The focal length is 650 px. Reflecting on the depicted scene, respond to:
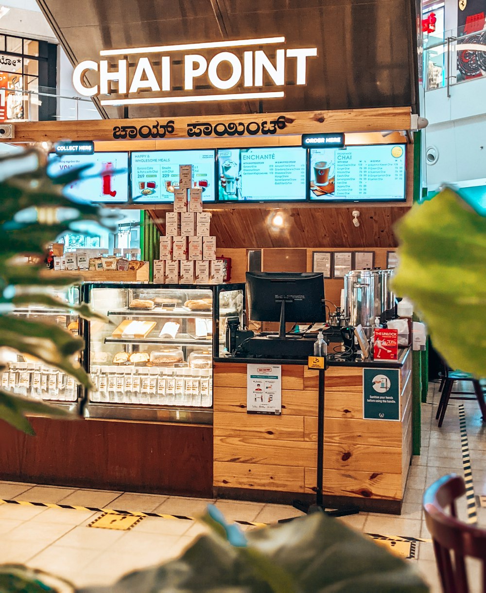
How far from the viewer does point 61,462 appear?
502 centimetres

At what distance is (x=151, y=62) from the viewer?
7.35m

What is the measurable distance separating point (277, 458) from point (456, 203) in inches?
166

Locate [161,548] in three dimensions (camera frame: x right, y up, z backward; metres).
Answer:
(-0.48, -1.49, -3.81)

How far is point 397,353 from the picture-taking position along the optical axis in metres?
4.44

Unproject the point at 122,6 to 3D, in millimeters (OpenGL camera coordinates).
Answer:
(-1325, 3183, -7078)

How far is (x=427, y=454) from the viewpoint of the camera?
19.4ft

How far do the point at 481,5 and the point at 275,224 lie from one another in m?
8.56

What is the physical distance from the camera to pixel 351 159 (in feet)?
21.5

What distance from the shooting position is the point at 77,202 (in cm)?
78

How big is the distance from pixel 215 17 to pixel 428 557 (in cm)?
568

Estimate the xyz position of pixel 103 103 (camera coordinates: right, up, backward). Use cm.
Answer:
(-141, 194, -650)

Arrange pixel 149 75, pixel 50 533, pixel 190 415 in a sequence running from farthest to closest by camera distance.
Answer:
pixel 149 75 → pixel 190 415 → pixel 50 533

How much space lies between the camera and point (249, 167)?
6707 mm

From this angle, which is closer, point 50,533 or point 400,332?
point 50,533

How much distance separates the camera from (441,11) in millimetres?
13414

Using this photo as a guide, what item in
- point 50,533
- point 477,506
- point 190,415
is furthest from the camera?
point 190,415

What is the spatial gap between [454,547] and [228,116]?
215 inches

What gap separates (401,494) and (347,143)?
3.72 m

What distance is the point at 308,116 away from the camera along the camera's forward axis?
569cm

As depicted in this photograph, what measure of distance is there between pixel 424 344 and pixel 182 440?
7.85ft

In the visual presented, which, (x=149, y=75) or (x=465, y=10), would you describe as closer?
(x=149, y=75)

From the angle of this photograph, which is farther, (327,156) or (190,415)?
(327,156)
